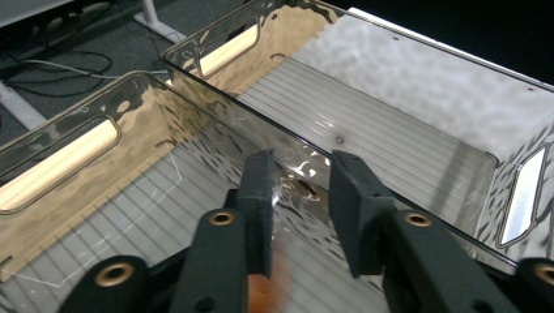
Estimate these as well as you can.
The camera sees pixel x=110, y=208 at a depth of 8.4 inches.
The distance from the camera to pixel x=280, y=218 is 8.3 inches.
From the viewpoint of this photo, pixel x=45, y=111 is 45.0 inches away.
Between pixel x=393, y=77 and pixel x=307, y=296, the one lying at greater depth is pixel x=393, y=77.
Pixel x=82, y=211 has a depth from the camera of 8.2 inches.
